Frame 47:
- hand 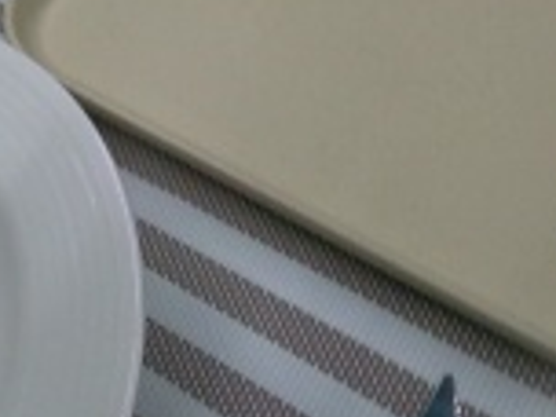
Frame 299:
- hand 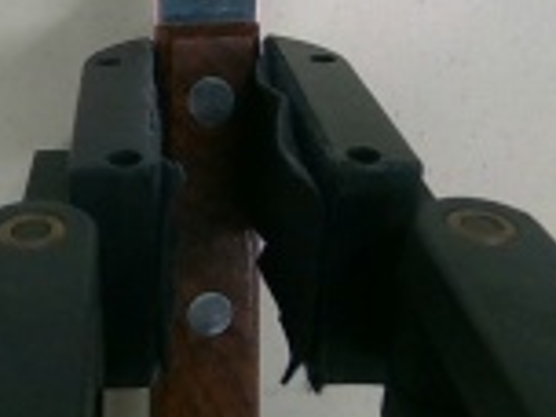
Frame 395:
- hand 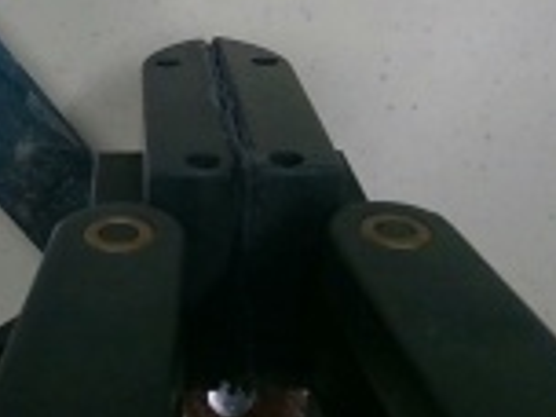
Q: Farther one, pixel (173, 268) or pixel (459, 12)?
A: Pixel (459, 12).
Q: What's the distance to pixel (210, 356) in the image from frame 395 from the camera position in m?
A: 0.086 m.
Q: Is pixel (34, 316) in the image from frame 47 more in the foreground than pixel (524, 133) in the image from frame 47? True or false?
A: True.
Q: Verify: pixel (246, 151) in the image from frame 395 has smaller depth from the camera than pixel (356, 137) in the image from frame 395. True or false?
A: True.
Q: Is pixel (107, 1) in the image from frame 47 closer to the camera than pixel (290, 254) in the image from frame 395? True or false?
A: False.
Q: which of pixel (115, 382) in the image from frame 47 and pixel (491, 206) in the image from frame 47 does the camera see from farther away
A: Pixel (491, 206) in the image from frame 47.
